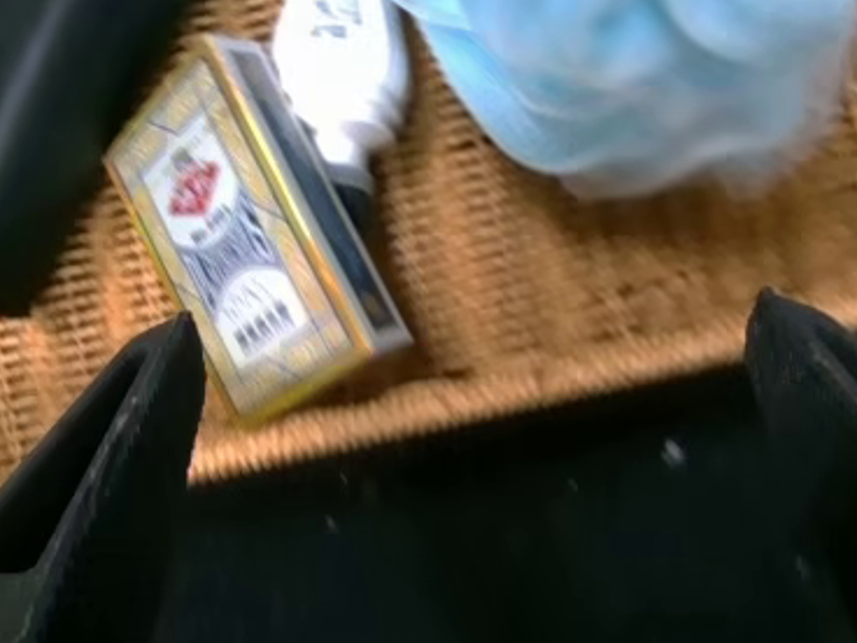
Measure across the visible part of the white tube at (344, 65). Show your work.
Physical size ≈ 3.8 cm
Edge pixels: (275, 65), (408, 65)
Size in the image = 408 - 275 = 133 px
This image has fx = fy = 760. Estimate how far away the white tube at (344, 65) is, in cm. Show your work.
Depth = focal length · physical size / size in the image = 760 · 3.8 / 133 = 21.7 cm
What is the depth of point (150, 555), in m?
0.098
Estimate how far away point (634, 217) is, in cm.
24.7
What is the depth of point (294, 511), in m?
0.249
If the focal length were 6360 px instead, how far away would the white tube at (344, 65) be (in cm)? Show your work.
Depth = focal length · physical size / size in the image = 6360 · 3.8 / 133 = 181.7 cm
